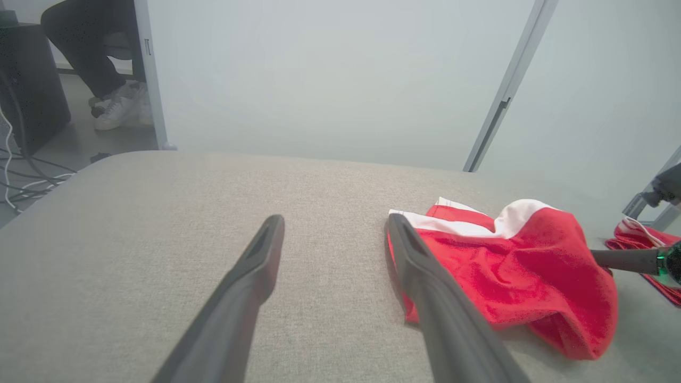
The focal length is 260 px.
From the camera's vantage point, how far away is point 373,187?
0.41 metres

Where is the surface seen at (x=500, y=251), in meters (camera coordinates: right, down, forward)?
(0.176, 0.052, 0.283)

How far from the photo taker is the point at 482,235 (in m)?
0.30

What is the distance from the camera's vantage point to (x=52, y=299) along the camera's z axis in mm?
193

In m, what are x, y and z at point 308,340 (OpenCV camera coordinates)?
(-0.024, 0.106, 0.202)

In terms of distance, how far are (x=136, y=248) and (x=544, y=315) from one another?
0.37m

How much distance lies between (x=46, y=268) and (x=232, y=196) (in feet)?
0.60

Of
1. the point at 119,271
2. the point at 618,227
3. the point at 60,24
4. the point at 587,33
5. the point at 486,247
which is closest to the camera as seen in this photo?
the point at 119,271

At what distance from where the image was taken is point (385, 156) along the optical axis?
85.1 cm

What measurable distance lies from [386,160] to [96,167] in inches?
28.01

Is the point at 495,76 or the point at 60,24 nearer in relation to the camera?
the point at 495,76

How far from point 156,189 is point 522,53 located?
3.128ft

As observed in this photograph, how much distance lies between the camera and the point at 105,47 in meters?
1.18

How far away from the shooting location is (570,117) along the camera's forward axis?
0.87 metres

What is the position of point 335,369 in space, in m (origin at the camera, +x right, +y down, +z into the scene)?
(-0.003, 0.122, 0.190)

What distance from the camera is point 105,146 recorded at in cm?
117.7

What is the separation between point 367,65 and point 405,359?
69.3 centimetres

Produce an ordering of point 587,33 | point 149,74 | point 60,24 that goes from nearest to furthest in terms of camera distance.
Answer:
1. point 149,74
2. point 587,33
3. point 60,24

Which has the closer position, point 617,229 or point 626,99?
point 617,229

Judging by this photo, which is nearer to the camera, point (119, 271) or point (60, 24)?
point (119, 271)

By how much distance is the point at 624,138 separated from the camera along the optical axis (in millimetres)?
951

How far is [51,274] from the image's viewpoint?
0.21 metres

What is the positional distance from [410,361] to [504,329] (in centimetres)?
10.3
